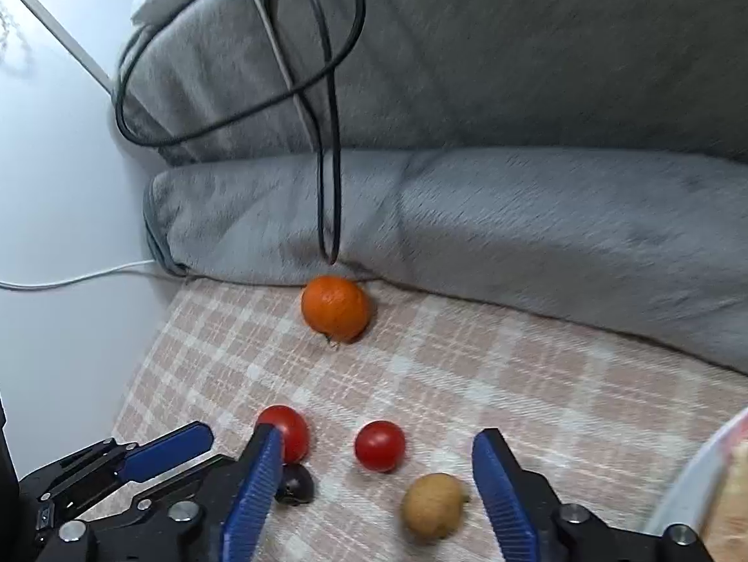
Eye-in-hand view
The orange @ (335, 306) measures 41mm across.
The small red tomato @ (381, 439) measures 24mm across.
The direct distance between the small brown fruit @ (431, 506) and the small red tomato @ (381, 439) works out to 41mm.
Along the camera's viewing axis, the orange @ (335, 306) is 219mm out.
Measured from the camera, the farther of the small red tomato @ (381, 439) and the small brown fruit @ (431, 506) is the small red tomato.
